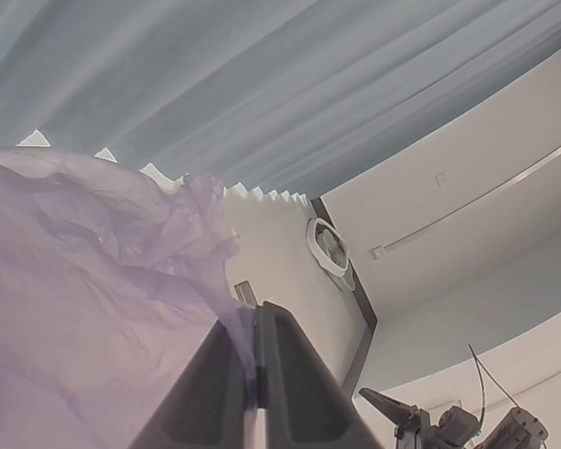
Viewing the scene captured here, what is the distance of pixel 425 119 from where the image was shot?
5.841 ft

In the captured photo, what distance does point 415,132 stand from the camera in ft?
6.564

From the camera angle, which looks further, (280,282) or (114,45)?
(280,282)

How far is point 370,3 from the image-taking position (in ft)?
2.135

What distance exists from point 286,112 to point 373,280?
5.871ft

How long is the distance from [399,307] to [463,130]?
1.310m

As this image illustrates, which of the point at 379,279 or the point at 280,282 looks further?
the point at 379,279

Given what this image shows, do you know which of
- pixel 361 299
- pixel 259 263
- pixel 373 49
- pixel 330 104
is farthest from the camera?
pixel 361 299

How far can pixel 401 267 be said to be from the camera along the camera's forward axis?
2.406 m

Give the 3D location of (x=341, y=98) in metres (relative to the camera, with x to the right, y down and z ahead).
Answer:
(0.212, -0.413, 1.075)

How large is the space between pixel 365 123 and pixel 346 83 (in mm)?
479

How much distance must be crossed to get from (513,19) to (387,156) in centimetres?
130.4

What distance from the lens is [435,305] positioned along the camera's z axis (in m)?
2.206

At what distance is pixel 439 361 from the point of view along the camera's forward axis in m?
1.472

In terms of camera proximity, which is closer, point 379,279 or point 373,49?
point 373,49

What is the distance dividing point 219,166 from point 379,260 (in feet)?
5.377

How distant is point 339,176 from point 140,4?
191.1cm

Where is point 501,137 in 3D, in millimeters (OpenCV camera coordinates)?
(1503, -507, 2019)

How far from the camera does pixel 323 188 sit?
2336 mm

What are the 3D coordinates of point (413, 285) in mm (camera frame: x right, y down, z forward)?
(941, 456, 2388)

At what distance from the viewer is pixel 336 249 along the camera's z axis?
236.8 cm

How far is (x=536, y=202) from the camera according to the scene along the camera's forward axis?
2002 millimetres

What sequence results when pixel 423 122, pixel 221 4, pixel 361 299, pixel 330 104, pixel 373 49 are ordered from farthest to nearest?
1. pixel 361 299
2. pixel 423 122
3. pixel 330 104
4. pixel 373 49
5. pixel 221 4
